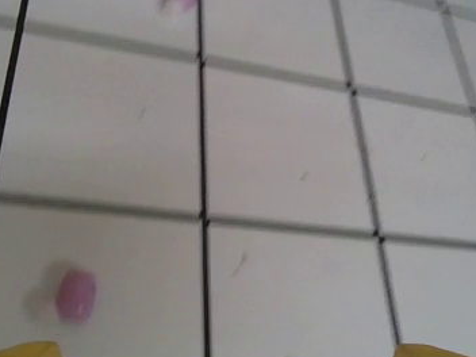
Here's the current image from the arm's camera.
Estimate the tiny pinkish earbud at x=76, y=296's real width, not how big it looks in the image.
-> 15 mm
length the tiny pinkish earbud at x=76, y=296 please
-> 21 mm
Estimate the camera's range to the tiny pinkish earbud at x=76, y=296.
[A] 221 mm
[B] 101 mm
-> A
